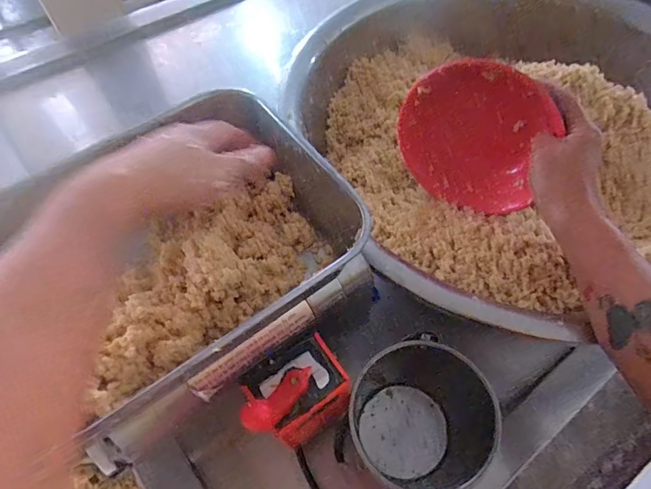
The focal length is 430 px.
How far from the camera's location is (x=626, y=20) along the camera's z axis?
675mm

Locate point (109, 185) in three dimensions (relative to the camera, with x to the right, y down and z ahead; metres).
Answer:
(-0.116, -0.031, 0.236)

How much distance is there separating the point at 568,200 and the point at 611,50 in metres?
0.547

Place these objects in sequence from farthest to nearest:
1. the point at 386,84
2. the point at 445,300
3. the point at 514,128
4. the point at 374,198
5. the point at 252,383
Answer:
1. the point at 386,84
2. the point at 374,198
3. the point at 514,128
4. the point at 445,300
5. the point at 252,383

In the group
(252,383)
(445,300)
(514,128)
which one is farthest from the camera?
(514,128)

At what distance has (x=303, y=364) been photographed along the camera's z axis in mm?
364

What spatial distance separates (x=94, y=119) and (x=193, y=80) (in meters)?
0.205

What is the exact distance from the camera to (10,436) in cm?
17.2

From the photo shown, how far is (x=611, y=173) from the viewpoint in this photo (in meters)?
0.539

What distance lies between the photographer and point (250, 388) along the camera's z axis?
1.159ft

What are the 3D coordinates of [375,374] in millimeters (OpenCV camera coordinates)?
(62, 161, 517)

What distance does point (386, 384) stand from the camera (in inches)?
20.28

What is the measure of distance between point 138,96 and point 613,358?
0.924 m

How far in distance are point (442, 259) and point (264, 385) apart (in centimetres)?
22.6

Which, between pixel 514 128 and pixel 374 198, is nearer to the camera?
pixel 514 128

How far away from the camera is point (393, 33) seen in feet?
2.316

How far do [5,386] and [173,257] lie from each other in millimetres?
166

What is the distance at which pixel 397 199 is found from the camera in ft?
1.798

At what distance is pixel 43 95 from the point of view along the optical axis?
2.754 feet

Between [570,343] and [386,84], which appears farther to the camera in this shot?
[386,84]

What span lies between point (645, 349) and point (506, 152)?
24.8 centimetres

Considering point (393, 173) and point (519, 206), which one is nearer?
point (519, 206)

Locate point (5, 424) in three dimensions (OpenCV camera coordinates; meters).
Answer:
(-0.127, 0.072, 0.172)
